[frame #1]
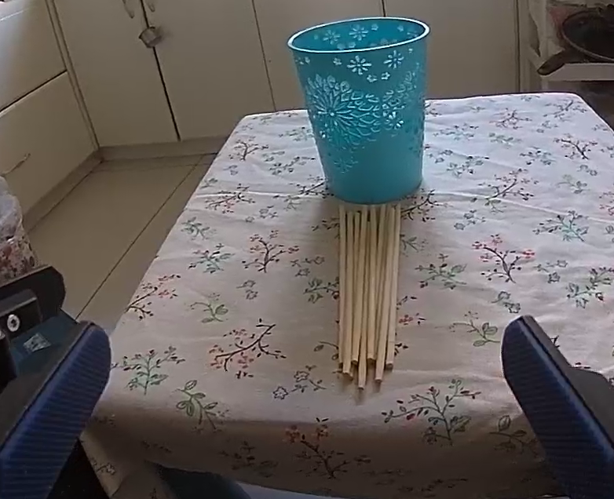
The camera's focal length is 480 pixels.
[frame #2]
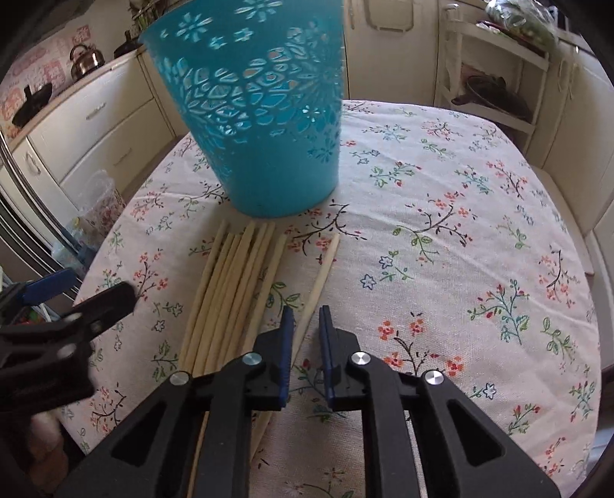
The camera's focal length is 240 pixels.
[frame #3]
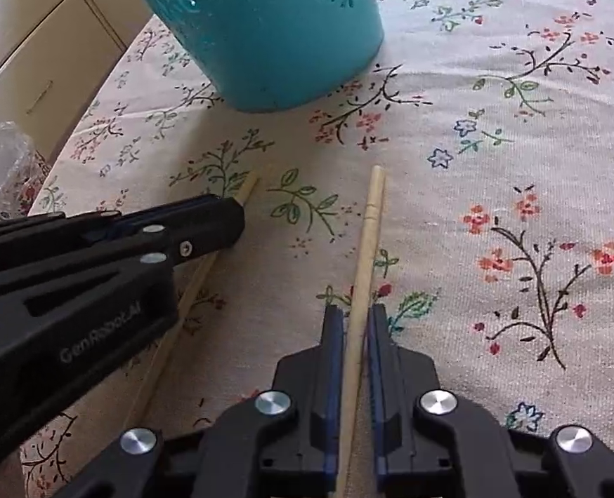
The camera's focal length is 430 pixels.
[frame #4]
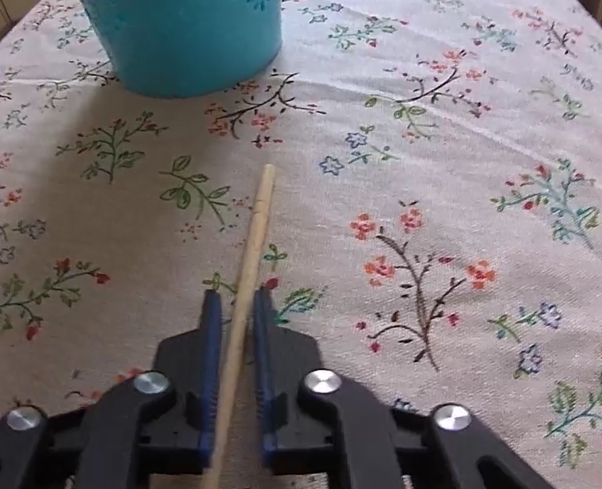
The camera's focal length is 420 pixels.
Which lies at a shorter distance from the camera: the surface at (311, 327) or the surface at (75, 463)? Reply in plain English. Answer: Looks like the surface at (75, 463).
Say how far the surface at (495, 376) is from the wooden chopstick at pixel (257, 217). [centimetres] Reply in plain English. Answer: Best guess: 10 cm.
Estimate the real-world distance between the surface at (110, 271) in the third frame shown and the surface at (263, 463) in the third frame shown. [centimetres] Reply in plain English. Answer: About 6 cm, straight-line.
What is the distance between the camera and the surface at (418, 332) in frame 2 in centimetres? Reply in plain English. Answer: About 12 cm from the camera.
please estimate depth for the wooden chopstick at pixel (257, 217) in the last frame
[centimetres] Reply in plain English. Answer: The depth is 15 cm.
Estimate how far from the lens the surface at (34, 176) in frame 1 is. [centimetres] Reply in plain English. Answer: It's 139 cm away.
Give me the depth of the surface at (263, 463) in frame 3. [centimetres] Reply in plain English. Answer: It's roughly 7 cm from the lens.
